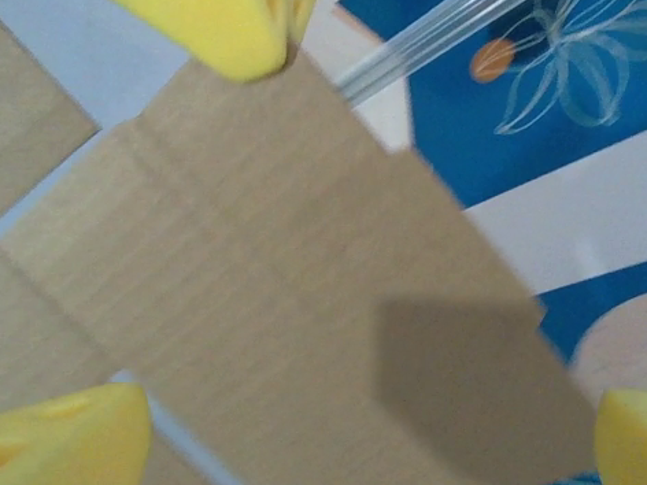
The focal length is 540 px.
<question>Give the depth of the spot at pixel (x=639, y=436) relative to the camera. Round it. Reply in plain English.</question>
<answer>Maybe 8 centimetres.</answer>
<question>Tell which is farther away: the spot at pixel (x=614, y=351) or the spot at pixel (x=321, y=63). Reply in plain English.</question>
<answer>The spot at pixel (x=321, y=63) is farther.</answer>
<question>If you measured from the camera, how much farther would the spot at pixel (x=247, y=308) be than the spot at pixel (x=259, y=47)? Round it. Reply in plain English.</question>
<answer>The gap is 2 centimetres.</answer>
